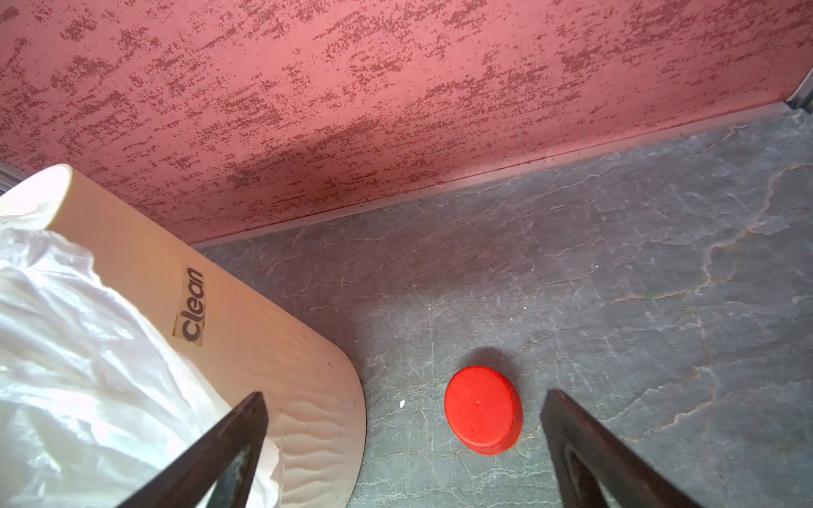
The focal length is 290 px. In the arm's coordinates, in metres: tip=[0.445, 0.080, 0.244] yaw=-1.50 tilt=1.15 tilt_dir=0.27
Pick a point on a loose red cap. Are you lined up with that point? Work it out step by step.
Loose red cap: pixel (482, 409)
Going straight down, the gripper lands at: (501, 452)
Gap right in the image ≈ -0.009 m
Gap up in the image ≈ 0.030 m
Image right, in the arm's axes = (cos(yaw), sin(yaw)) = (cos(-1.50), sin(-1.50)) = (0.071, -0.997)
Image up, in the arm's axes = (-sin(yaw), cos(yaw)) = (0.997, 0.071)
Move = gap right × image right + gap up × image up = -0.009 × (0.071, -0.997) + 0.030 × (0.997, 0.071) = (0.029, 0.011) m
Target = tip + move = (0.445, 0.080) + (0.029, 0.011) = (0.474, 0.091) m
Distance to move = √(0.029² + 0.011²) = 0.031 m
Lined up (within 0.02 m)? 0.031 ≥ 0.02, so no
